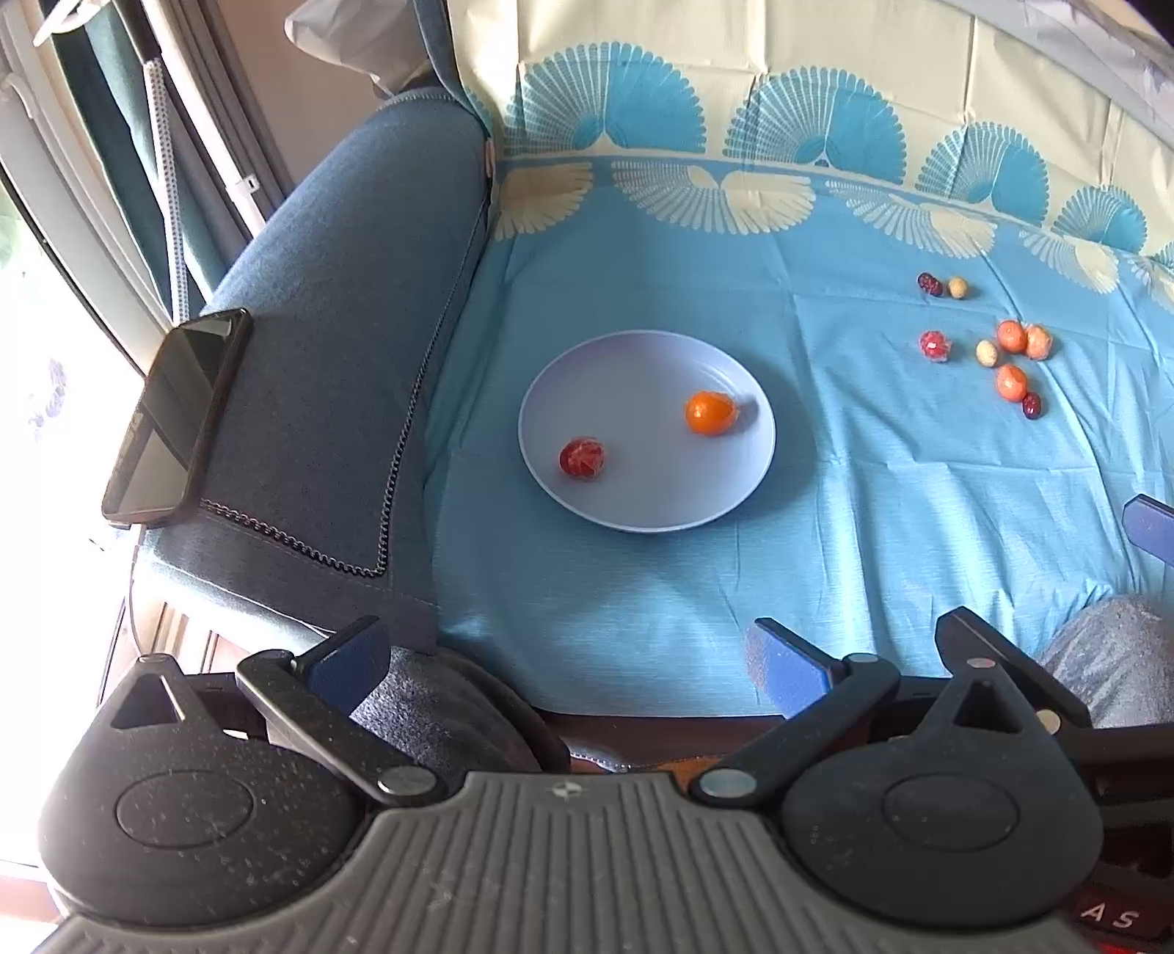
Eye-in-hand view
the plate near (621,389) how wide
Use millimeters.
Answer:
Maybe 196 mm.
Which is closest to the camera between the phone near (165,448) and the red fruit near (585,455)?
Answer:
The phone, it seems.
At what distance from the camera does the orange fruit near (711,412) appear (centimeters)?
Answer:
Around 39.9 cm.
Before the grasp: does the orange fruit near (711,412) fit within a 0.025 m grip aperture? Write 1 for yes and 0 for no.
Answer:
0
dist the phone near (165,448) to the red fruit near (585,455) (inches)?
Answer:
Best guess: 11.1 in.
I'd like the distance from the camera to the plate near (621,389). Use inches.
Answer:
About 17.5 in from the camera.
